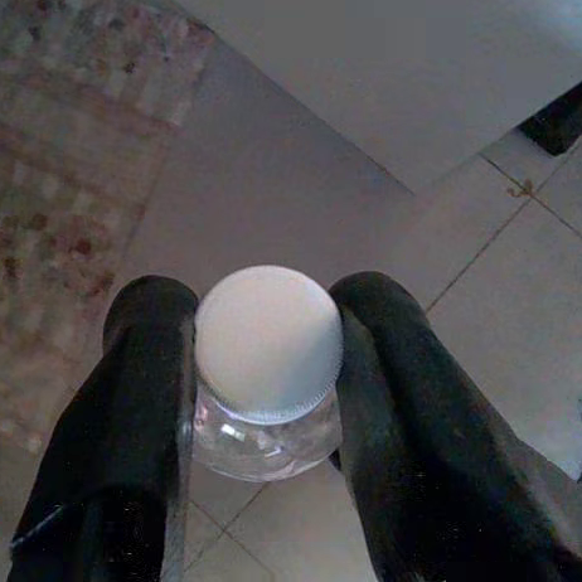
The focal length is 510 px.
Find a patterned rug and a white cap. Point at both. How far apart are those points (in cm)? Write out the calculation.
Patterned rug: at (49, 102), depth ≈ 70.5 cm
White cap: at (267, 323), depth ≈ 8.7 cm
Gap across the image ≈ 35.7 cm
Depth gap = 70.5 - 8.7 = 61.8 cm
Straight-line distance = √(gap across the image² + depth gap²) = √(35.7² + 61.8²) = 71.4 cm
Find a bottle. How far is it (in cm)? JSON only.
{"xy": [267, 349], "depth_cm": 8.5}
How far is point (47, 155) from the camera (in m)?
0.71
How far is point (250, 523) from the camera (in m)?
0.70
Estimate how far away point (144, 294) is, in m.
0.09
